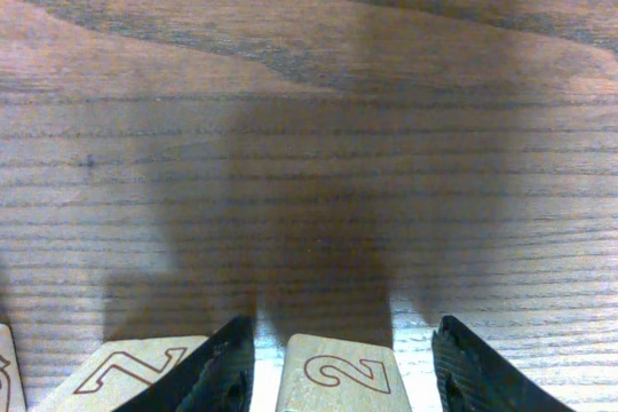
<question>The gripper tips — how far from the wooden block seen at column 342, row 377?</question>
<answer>1 centimetre</answer>
